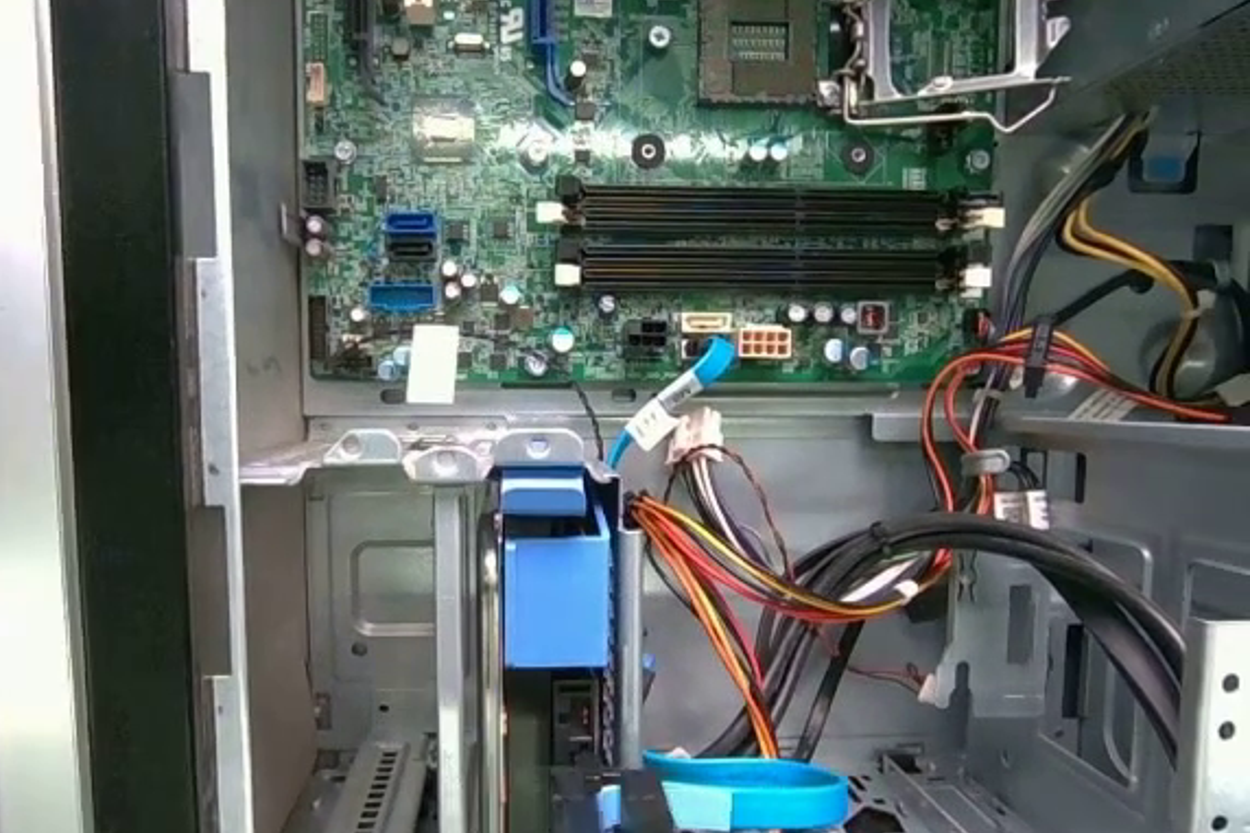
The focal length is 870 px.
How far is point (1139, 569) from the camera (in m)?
0.235
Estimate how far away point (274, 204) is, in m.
0.271
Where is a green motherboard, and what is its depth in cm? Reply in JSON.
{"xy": [578, 156], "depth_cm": 29.8}
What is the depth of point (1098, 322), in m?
0.323
